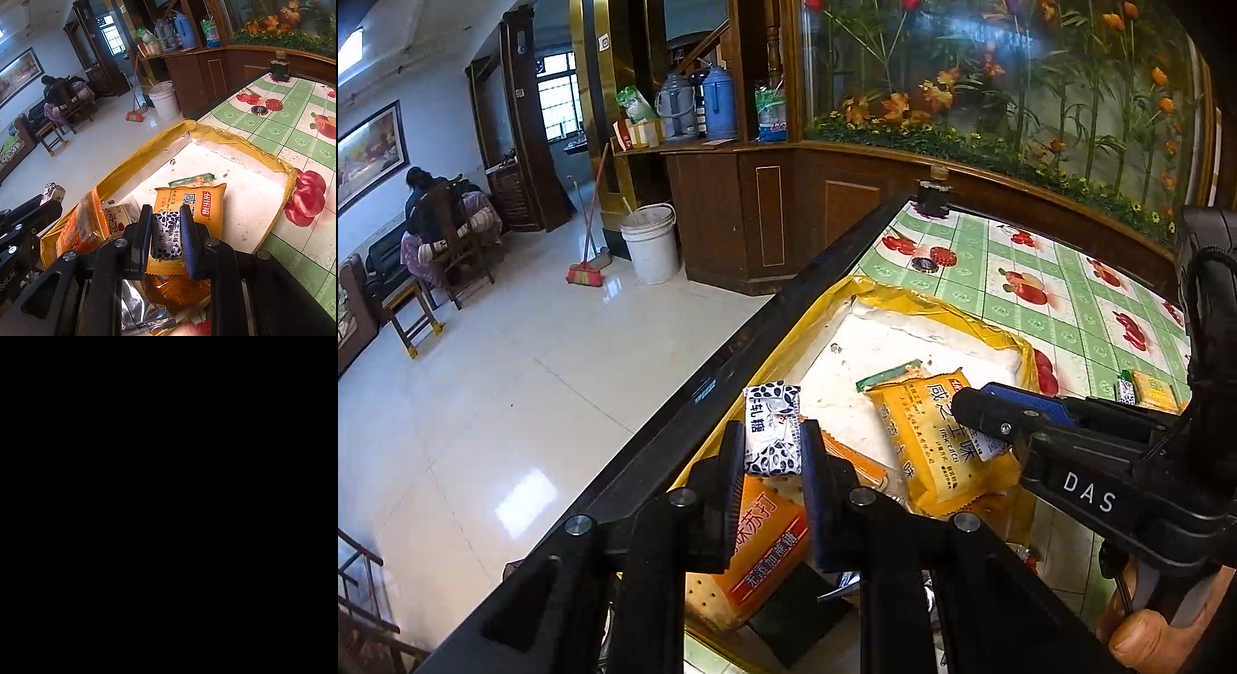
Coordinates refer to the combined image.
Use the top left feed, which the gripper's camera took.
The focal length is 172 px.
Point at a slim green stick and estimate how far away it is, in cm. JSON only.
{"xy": [191, 179], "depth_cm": 20.9}
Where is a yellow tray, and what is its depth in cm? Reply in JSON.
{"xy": [240, 140], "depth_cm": 20.1}
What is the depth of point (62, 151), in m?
2.37
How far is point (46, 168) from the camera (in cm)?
222.1
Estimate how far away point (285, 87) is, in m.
0.33
